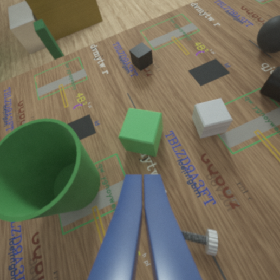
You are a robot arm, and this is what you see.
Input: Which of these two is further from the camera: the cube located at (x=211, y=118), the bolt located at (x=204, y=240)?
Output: the cube
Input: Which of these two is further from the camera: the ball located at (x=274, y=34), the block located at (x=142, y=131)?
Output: the ball
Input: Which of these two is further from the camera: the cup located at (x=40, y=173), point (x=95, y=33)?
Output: point (x=95, y=33)
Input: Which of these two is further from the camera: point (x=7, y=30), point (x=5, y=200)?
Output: point (x=7, y=30)
